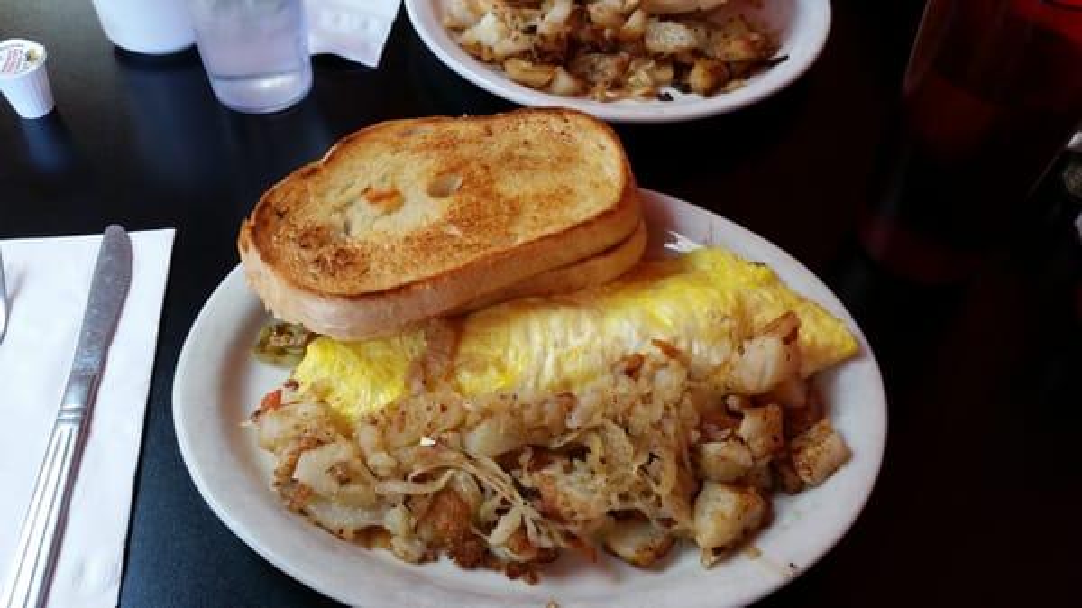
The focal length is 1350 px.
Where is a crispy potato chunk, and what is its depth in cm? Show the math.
Position in the image: (725, 516)
Endpoints: (695, 540), (756, 491)
Size in the image = √((756 - 695)² + (540 - 491)²) = 78 px
Actual size ≈ 2.8 cm
Distance = focal length × actual size / size in the image = 1350 × 2.8 / 78 = 48.5 cm
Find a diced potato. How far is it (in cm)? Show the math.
Position in the image: (341, 516)
Endpoints: (303, 509), (381, 522)
Size in the image = √((381 - 303)² + (522 - 509)²) = 79 px
Actual size ≈ 2.9 cm
Distance = focal length × actual size / size in the image = 1350 × 2.9 / 79 = 49.6 cm
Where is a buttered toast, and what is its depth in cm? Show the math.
Position in the image: (437, 219)
Endpoints: (246, 269), (628, 168)
Size in the image = √((628 - 246)² + (269 - 168)²) = 395 px
Actual size ≈ 16.4 cm
Distance = focal length × actual size / size in the image = 1350 × 16.4 / 395 = 56.1 cm
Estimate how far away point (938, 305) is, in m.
0.61
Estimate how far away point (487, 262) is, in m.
0.53
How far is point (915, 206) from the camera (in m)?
0.58
